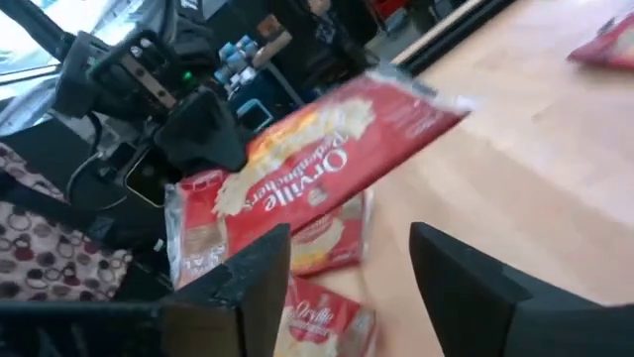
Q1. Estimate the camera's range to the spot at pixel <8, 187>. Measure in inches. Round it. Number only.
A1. 24

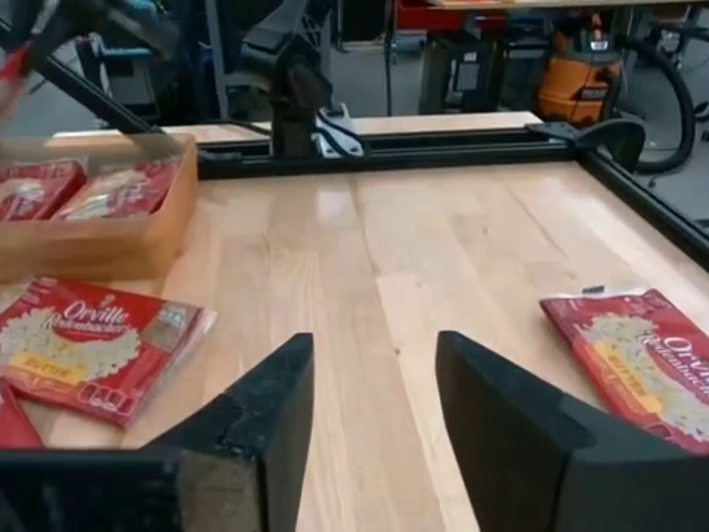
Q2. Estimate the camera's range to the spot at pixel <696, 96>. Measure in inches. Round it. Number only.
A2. 122

